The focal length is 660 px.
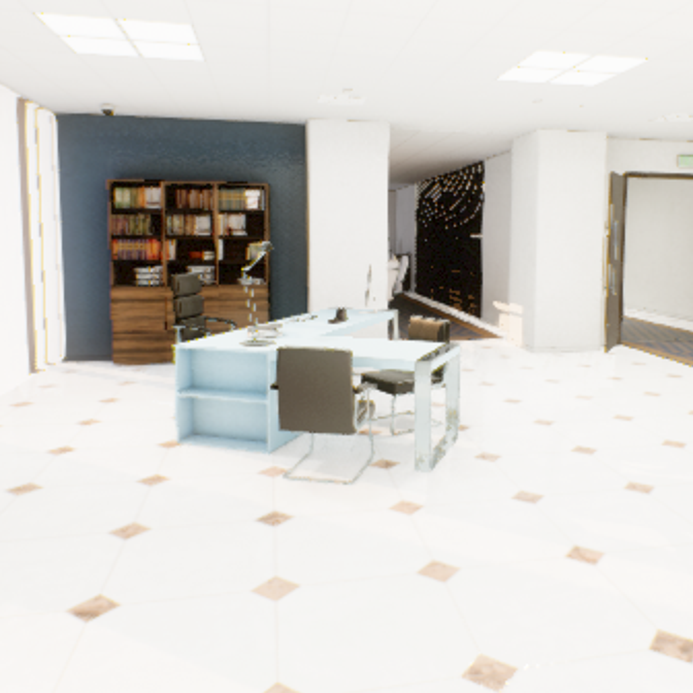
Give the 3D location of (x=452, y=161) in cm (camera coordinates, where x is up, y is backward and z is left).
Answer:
(356, -1226, -209)

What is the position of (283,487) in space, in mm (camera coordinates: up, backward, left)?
(-865, -4281, 361)

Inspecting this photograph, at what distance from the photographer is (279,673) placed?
2520mm

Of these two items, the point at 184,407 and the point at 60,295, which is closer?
the point at 184,407

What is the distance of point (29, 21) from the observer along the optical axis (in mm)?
4603

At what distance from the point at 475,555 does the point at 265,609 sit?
1.05 m

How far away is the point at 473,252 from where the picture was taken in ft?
41.8

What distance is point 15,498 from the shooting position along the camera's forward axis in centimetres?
427

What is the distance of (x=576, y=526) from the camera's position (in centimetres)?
357

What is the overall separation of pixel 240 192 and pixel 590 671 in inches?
269

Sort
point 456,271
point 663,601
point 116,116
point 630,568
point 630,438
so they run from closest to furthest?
1. point 663,601
2. point 630,568
3. point 630,438
4. point 116,116
5. point 456,271

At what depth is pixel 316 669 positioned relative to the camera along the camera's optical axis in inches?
99.6

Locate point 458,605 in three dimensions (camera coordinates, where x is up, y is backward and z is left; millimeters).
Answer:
(-1098, -2883, -501)

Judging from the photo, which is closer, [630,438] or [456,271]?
[630,438]

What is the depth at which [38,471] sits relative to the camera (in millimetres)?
4728

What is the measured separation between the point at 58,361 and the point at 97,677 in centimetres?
667

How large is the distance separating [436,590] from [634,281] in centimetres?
1279

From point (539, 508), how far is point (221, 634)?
193cm

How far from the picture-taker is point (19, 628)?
2906 millimetres

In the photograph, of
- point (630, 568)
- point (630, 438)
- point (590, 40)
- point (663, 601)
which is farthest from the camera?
point (630, 438)

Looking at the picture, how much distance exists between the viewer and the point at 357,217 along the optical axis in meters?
8.30

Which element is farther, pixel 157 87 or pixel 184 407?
pixel 157 87

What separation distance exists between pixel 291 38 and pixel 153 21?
0.93 m
